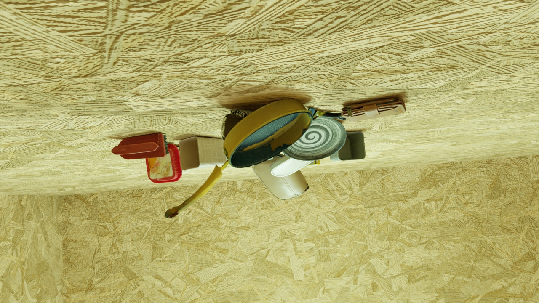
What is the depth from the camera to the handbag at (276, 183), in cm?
132.8
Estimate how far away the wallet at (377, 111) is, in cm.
86.0
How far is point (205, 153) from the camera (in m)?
1.090
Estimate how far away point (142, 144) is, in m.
0.983
